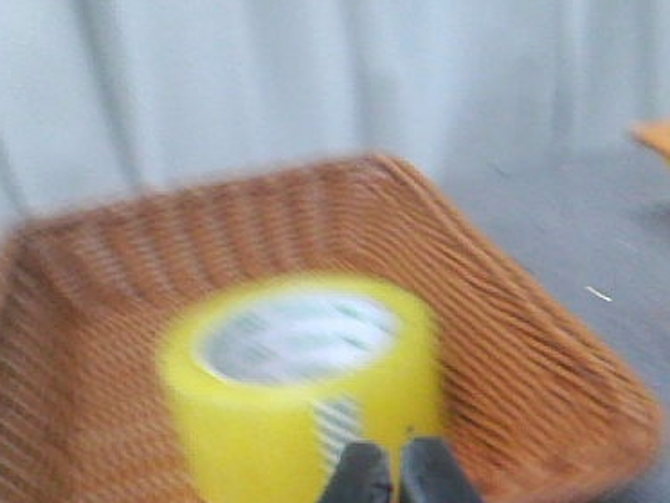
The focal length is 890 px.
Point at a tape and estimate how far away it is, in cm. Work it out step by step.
Location: (251, 393)
Endpoints: (178, 431), (436, 354)
Span in pixels = √((436 - 178)² + (431 - 354)²) = 269 px
Actual span ≈ 10.4 cm
Depth = focal length × actual span / span in pixels = 890 × 10.4 / 269 = 34.4 cm
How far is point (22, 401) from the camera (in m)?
0.383
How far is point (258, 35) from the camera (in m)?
0.638
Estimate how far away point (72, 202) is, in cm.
66.2
